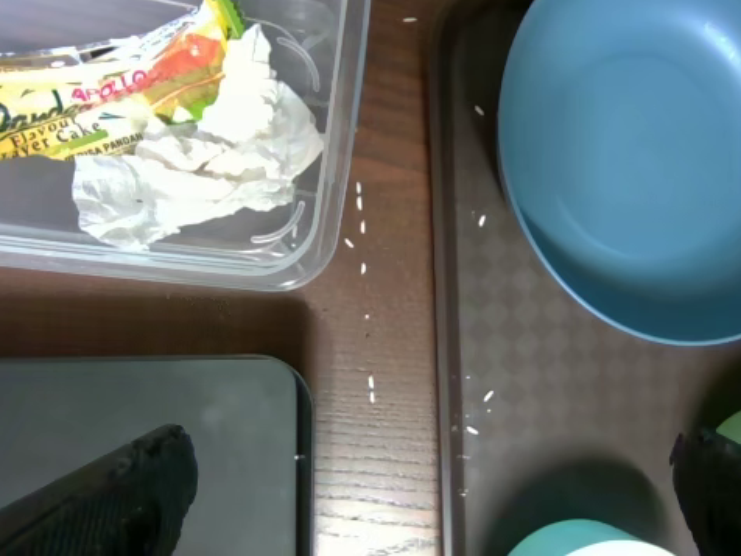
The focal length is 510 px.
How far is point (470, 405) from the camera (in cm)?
27.2
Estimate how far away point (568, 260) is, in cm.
27.2
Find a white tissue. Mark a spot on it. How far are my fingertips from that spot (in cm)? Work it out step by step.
Where the fingertips would meet: at (428, 455), depth ≈ 9.5 cm
White tissue: at (214, 167), depth ≈ 21.1 cm
Forward = object depth - fingertip depth = 21.1 - 9.5 = 11.6 cm
Right of the fingertips ≈ -9.1 cm
Down from the fingertips ≈ -7.9 cm
Distance = sqrt(forward^2 + right^2 + down^2) = sqrt(11.6^2 + (-9.1)^2 + (-7.9)^2) = 16.7 cm
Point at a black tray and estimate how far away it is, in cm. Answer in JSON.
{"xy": [601, 393], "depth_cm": 28.6}
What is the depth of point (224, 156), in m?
0.214
